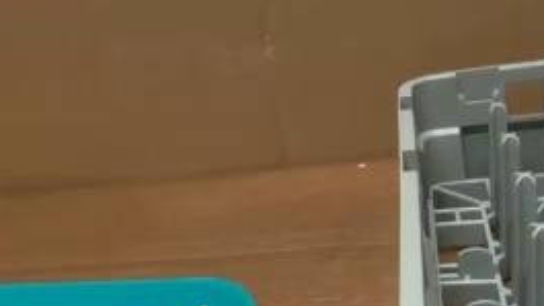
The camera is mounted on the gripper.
dist the point at (x=499, y=302) to the point at (x=243, y=97)?
A) 336 mm
B) 660 mm
A
Which sits in front relative to the camera, the point at (x=397, y=261) or the point at (x=243, y=97)?
A) the point at (x=397, y=261)
B) the point at (x=243, y=97)
A
Looking at this photo, what's the depth of the point at (x=261, y=64)?
A) 608 mm
B) 2271 mm
C) 1176 mm
A
what depth is the point at (x=9, y=89) at
A) 671 mm
B) 312 mm
A
Tell me how far into the scene the point at (x=167, y=206) sits, measured from the camera.
A) 930 mm
B) 1401 mm
C) 618 mm
C
Is the camera closer to the point at (x=339, y=9) than to the point at (x=499, y=302)?
A) Yes
B) No
B
What is the direct line distance between the point at (x=167, y=206) and the point at (x=339, y=9)?
A) 423 mm
B) 72 mm
C) 234 mm
D) 130 mm
C
